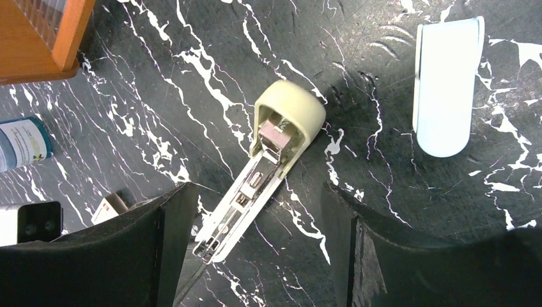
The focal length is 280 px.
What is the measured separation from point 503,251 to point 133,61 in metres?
0.297

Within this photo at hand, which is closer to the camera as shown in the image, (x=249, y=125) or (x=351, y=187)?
(x=351, y=187)

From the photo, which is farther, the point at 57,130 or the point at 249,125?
the point at 57,130

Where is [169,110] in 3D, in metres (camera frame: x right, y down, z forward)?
(-0.097, -0.044, 0.263)

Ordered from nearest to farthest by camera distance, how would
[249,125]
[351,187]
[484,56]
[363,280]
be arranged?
[363,280]
[484,56]
[351,187]
[249,125]

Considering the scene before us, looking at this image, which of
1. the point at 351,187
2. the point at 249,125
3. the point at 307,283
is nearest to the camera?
the point at 351,187

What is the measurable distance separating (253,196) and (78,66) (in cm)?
25.2

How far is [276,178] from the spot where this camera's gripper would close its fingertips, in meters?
0.055

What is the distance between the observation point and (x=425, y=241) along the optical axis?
68mm

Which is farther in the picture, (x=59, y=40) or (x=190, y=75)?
(x=59, y=40)

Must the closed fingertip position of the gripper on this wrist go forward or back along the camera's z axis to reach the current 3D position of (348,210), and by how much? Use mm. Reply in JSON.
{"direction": "back", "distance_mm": 50}

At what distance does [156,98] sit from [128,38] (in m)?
0.060

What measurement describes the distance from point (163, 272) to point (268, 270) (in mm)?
189

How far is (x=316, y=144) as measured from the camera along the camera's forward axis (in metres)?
0.206

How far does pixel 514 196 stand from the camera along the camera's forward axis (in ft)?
0.524

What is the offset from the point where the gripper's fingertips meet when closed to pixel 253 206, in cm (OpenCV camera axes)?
(-0.5, 2.0, 5.6)

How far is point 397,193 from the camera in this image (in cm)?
19.0

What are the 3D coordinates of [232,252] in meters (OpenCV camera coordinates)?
(-0.041, 0.102, 0.292)

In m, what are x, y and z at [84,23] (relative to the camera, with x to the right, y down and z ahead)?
(-0.170, -0.121, 0.250)

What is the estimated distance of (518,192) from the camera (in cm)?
15.8

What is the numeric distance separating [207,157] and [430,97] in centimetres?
19.1

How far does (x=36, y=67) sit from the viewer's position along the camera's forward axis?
26.6 centimetres

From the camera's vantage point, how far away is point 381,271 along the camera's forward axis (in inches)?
2.76

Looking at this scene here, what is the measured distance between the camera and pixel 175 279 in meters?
0.118

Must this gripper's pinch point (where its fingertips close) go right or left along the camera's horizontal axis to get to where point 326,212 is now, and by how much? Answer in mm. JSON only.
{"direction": "right", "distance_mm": 34}

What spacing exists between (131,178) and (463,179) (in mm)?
328

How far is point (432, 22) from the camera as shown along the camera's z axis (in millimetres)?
149
